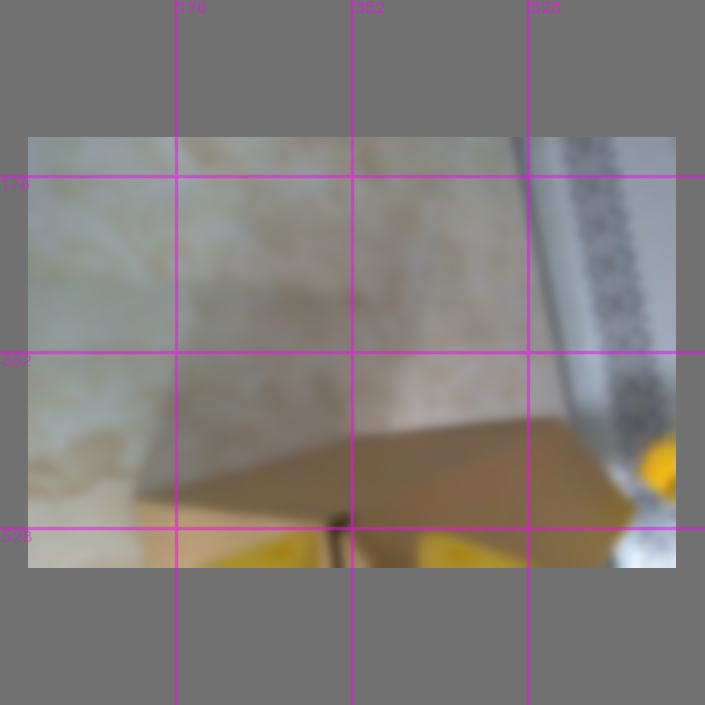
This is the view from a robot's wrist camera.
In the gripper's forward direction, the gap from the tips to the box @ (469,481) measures 4.5 centimeters.
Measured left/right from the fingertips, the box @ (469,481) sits 3.3 centimeters to the right.
